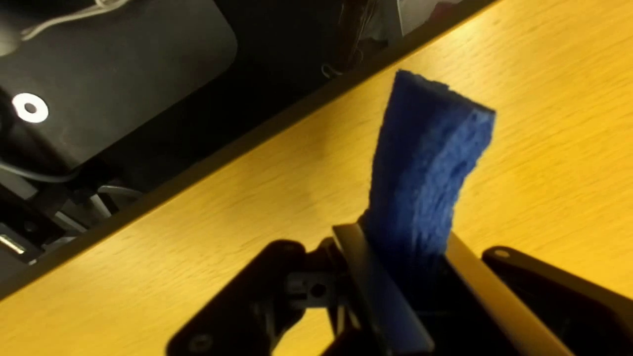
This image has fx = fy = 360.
Input: how far between the surface at (x=221, y=313) and the surface at (x=609, y=185)
1) 289 mm 2) 69 mm 3) 141 mm
Output: 1
Input: What's the difference between how far the surface at (x=609, y=185) is and how far the surface at (x=157, y=225) is from the camera?
1) 42 mm 2) 21 mm
Output: 1
Input: Out of the surface at (x=33, y=209) and the surface at (x=221, y=313), which one is the farther away?
1) the surface at (x=33, y=209) 2) the surface at (x=221, y=313)
Output: 1
Input: The surface at (x=324, y=96) and the surface at (x=98, y=71): how much farther off is the second one?
1) 54 mm 2) 34 mm
Output: 2
Input: what depth is the surface at (x=350, y=196) at
1) 399 mm 2) 75 mm 3) 131 mm 4) 229 mm
Output: 4
Input: Between the surface at (x=33, y=209) and the surface at (x=98, y=71), what's the distance?
1) 202 mm 2) 107 mm
Output: 2
